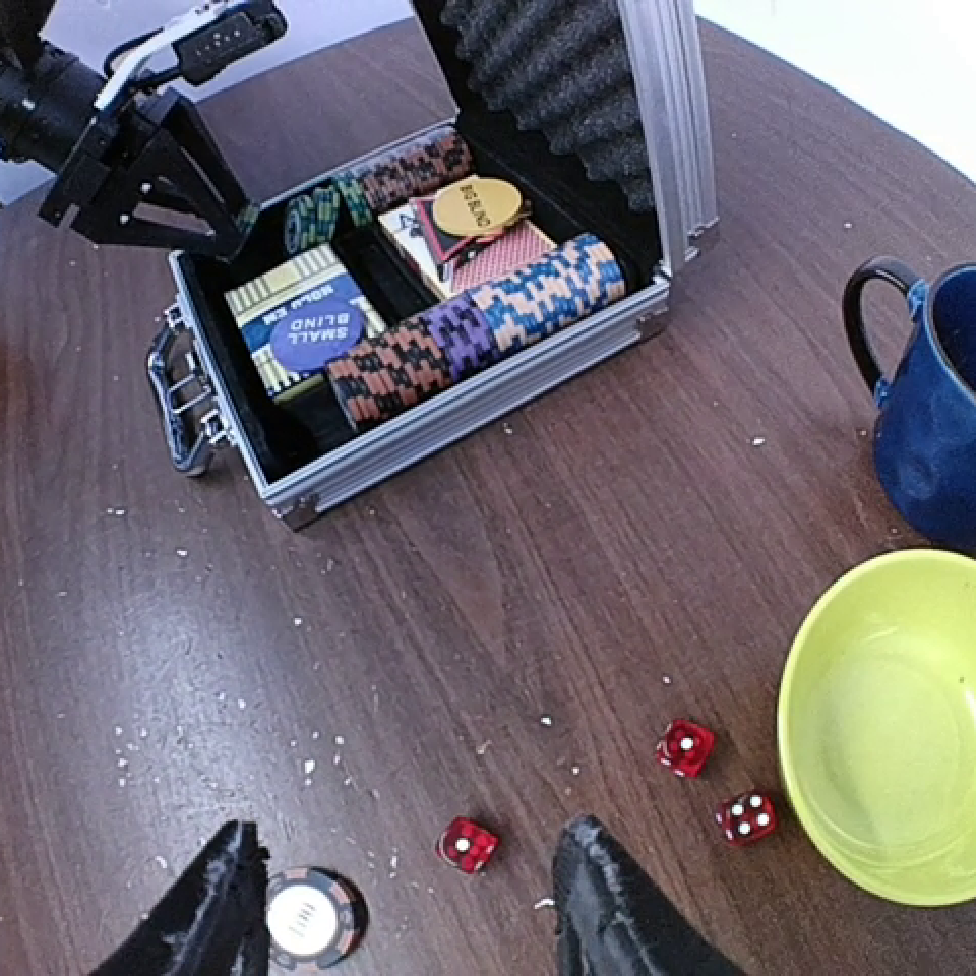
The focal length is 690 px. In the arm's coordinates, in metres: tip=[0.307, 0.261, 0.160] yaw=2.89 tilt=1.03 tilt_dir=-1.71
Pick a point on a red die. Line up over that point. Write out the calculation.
Red die: pixel (468, 842)
Spot straight below the gripper: (493, 876)
Offset right in the image: about -0.007 m
Offset up in the image: about 0.013 m
Image right, in the arm's axes = (cos(yaw), sin(yaw)) = (cos(2.89), sin(2.89)) = (-0.969, 0.249)
Image up, in the arm's axes = (-sin(yaw), cos(yaw)) = (-0.249, -0.969)
Move = offset right * image right + offset up * image up = -0.007 * (-0.969, 0.249) + 0.013 * (-0.249, -0.969) = (0.004, -0.014) m
Goal = tip + move = (0.307, 0.261) + (0.004, -0.014) = (0.311, 0.247) m
Distance to move = sqrt(0.004^2 + (-0.014)^2) = 0.015 m
Lined up already (within 0.02 m)? 0.015 < 0.02, so yes
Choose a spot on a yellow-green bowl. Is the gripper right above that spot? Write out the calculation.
Yellow-green bowl: pixel (918, 735)
Spot straight below the gripper: (493, 876)
Offset right in the image: about 0.159 m
Offset up in the image: about 0.023 m
Image right, in the arm's axes = (cos(yaw), sin(yaw)) = (cos(2.89), sin(2.89)) = (-0.969, 0.249)
Image up, in the arm's axes = (-sin(yaw), cos(yaw)) = (-0.249, -0.969)
Move = offset right * image right + offset up * image up = 0.159 * (-0.969, 0.249) + 0.023 * (-0.249, -0.969) = (-0.160, 0.017) m
Goal = tip + move = (0.307, 0.261) + (-0.160, 0.017) = (0.147, 0.278) m
Distance to move = sqrt((-0.160)^2 + 0.017^2) = 0.161 m
Lined up (within 0.02 m)? 0.161 >= 0.02, so no
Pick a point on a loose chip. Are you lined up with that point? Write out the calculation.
Loose chip: pixel (312, 918)
Spot straight below the gripper: (493, 876)
Offset right in the image: about -0.064 m
Offset up in the image: about -0.014 m
Image right, in the arm's axes = (cos(yaw), sin(yaw)) = (cos(2.89), sin(2.89)) = (-0.969, 0.249)
Image up, in the arm's axes = (-sin(yaw), cos(yaw)) = (-0.249, -0.969)
Move = offset right * image right + offset up * image up = -0.064 * (-0.969, 0.249) + (-0.014) * (-0.249, -0.969) = (0.066, -0.002) m
Goal = tip + move = (0.307, 0.261) + (0.066, -0.002) = (0.373, 0.259) m
Distance to move = sqrt(0.066^2 + (-0.002)^2) = 0.066 m
Lined up (within 0.02 m)? 0.066 >= 0.02, so no
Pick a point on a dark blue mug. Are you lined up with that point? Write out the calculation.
Dark blue mug: pixel (968, 407)
Spot straight below the gripper: (493, 876)
Offset right in the image: about 0.178 m
Offset up in the image: about 0.109 m
Image right, in the arm's axes = (cos(yaw), sin(yaw)) = (cos(2.89), sin(2.89)) = (-0.969, 0.249)
Image up, in the arm's axes = (-sin(yaw), cos(yaw)) = (-0.249, -0.969)
Move = offset right * image right + offset up * image up = 0.178 * (-0.969, 0.249) + 0.109 * (-0.249, -0.969) = (-0.200, -0.061) m
Goal = tip + move = (0.307, 0.261) + (-0.200, -0.061) = (0.107, 0.200) m
Distance to move = sqrt((-0.200)^2 + (-0.061)^2) = 0.209 m
Lined up (within 0.02 m)? 0.209 >= 0.02, so no
